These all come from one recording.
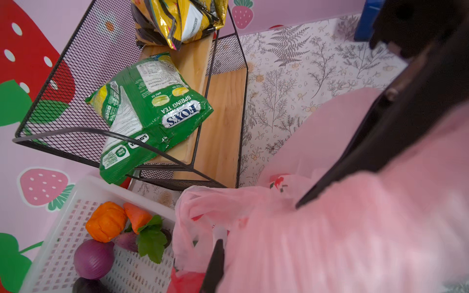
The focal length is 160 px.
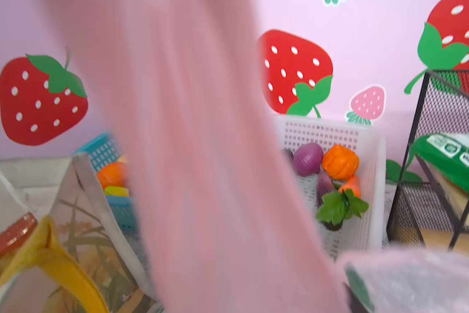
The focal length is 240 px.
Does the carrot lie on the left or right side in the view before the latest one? left
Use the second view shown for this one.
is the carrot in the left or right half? right
